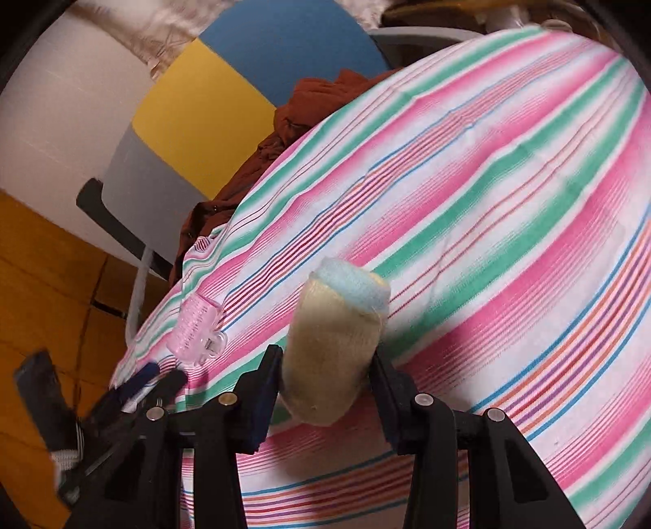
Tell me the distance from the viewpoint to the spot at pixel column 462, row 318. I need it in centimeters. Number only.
11.1
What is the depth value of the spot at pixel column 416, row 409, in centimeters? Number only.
7.0
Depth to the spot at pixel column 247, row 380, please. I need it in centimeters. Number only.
8.8
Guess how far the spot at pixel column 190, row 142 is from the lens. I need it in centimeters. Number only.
61.5
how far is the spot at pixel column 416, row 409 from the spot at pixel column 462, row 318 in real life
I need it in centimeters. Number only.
6.1
